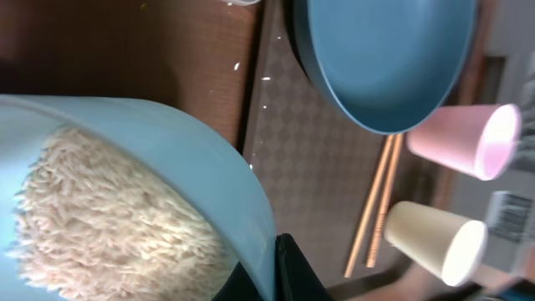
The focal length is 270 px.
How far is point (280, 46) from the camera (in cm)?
21.9
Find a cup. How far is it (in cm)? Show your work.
Location: (465, 138)
Endpoints: (463, 106), (465, 173)
Span in pixels = sqrt((465 - 463)^2 + (173 - 106)^2) = 67 px
Real span: about 6.9 cm
Distance from the camera = focal length * real span / span in pixels = 270 * 6.9 / 67 = 27.8 cm
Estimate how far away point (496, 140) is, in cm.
29.3
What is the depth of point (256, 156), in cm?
23.1
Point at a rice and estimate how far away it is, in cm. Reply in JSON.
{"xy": [118, 242], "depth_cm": 10.8}
